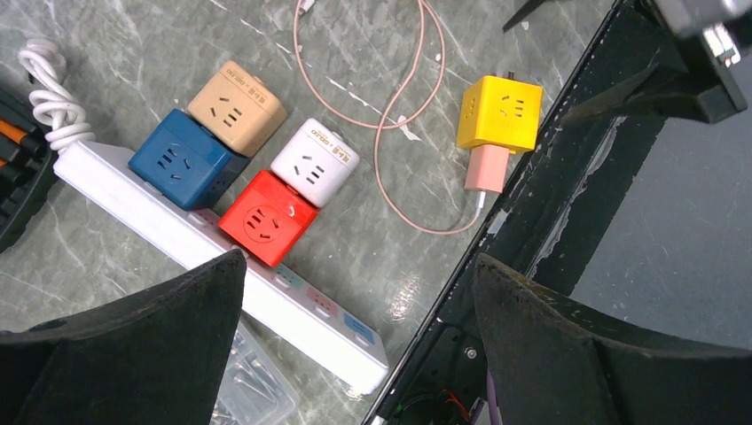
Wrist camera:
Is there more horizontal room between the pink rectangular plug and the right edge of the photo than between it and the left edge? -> No
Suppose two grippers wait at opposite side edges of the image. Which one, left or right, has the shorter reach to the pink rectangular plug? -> Right
